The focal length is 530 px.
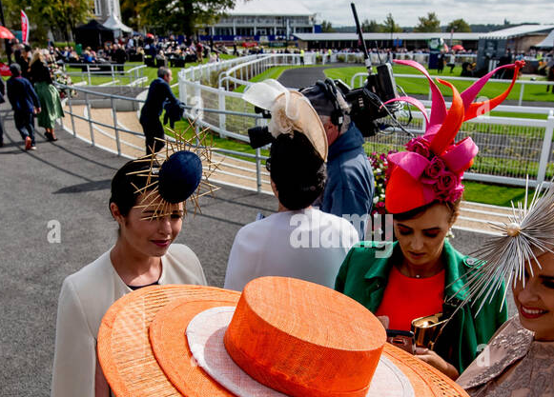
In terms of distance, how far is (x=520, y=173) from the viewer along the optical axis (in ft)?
33.4

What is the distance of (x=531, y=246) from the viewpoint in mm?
1904

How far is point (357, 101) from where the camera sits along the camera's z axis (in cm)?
469

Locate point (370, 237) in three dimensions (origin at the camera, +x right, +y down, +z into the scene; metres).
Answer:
(0.95, 0.41, 5.27)

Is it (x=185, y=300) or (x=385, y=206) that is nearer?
(x=185, y=300)

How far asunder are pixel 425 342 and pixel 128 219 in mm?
1472

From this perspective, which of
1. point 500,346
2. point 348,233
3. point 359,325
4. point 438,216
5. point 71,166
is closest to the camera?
point 359,325

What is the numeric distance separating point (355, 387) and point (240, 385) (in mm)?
274

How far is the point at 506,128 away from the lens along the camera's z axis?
1217 centimetres

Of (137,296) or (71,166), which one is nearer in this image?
(137,296)

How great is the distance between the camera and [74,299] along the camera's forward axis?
231 centimetres

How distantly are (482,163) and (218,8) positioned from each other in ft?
125

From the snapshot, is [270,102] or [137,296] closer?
[137,296]

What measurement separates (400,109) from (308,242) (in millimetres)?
2055

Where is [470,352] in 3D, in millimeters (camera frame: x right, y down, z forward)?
(968, 769, 2482)

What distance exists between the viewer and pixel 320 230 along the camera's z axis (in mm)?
2821

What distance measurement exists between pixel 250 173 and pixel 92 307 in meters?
9.16

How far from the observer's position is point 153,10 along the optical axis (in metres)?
45.4

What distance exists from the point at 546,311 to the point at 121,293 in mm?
1751

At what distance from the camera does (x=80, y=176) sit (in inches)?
438

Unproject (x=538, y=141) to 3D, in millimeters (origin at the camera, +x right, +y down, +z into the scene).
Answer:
(5248, -1129, 10378)

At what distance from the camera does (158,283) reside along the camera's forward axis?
2628 millimetres

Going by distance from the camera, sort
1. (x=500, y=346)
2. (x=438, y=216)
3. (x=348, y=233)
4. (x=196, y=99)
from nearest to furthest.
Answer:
(x=500, y=346) → (x=438, y=216) → (x=348, y=233) → (x=196, y=99)
